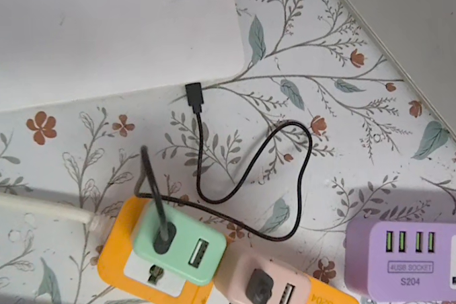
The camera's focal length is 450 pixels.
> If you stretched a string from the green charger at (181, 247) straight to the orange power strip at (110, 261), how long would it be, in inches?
Approximately 2.2 inches
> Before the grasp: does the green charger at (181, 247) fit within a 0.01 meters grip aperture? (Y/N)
N
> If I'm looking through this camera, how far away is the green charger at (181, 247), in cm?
Approximately 20.7 centimeters
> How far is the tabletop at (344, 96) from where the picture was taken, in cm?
Approximately 30.2 centimeters
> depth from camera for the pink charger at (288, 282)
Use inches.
Approximately 8.6 inches
